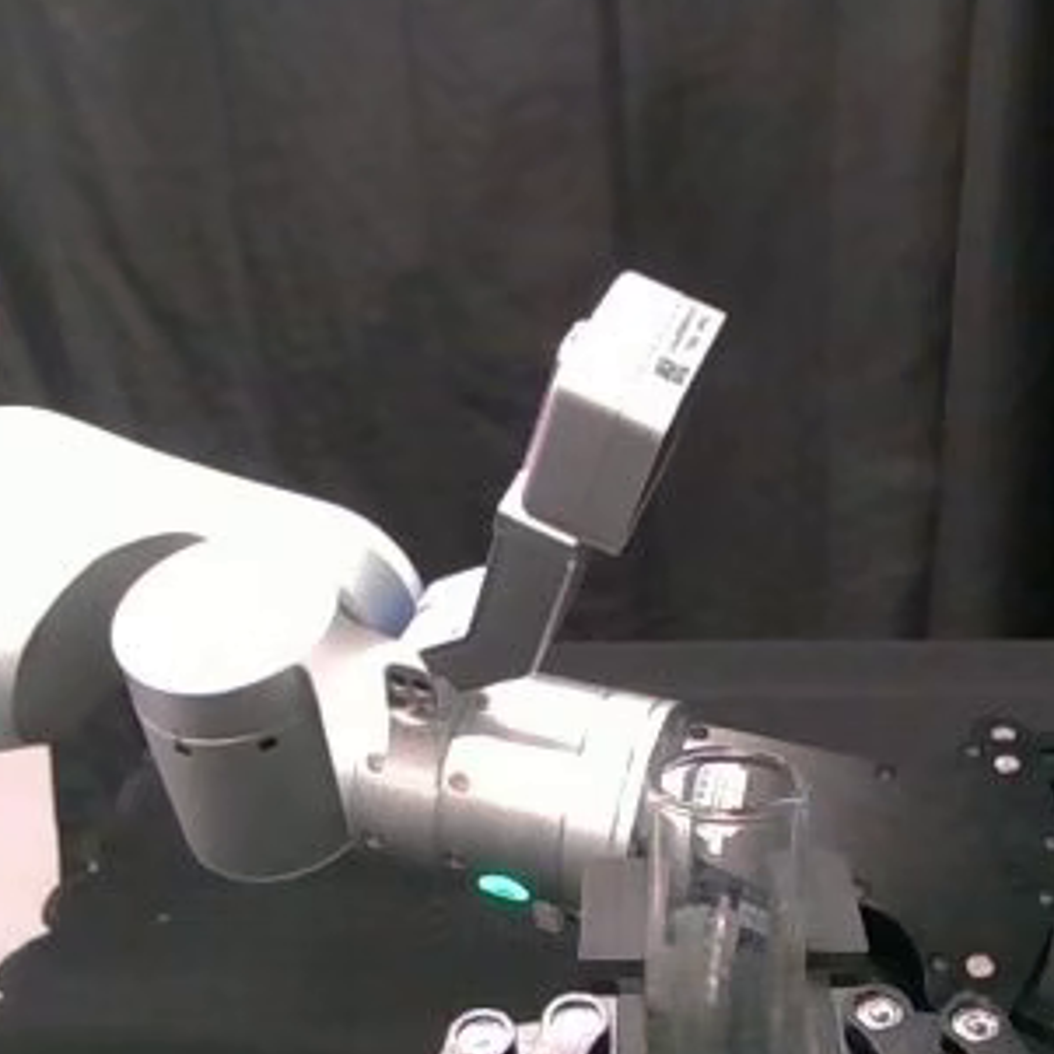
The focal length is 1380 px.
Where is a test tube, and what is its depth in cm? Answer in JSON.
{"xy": [726, 961], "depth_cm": 14.4}
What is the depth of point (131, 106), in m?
1.242
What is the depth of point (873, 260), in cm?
110.3
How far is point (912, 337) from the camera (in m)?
1.089
